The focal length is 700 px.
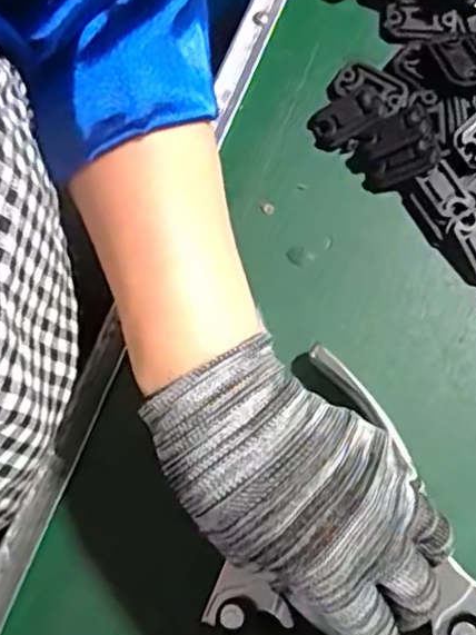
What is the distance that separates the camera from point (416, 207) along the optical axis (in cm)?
35.1

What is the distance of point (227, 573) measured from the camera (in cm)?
29.9

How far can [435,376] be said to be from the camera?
336mm

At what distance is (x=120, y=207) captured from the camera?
0.283m

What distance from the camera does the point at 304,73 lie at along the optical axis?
1.232 ft

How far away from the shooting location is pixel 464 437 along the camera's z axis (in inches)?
12.99

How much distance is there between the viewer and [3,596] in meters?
0.315

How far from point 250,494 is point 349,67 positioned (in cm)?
23.6

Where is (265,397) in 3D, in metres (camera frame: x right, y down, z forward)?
(0.011, 0.031, 0.270)

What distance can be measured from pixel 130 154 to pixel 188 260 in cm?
5.0

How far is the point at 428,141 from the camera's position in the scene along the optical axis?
0.344m

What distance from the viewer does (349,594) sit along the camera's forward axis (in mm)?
245

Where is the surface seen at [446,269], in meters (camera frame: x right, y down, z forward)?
(0.105, -0.024, 0.346)

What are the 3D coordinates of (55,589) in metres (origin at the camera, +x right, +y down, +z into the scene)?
(-0.081, 0.121, 0.314)
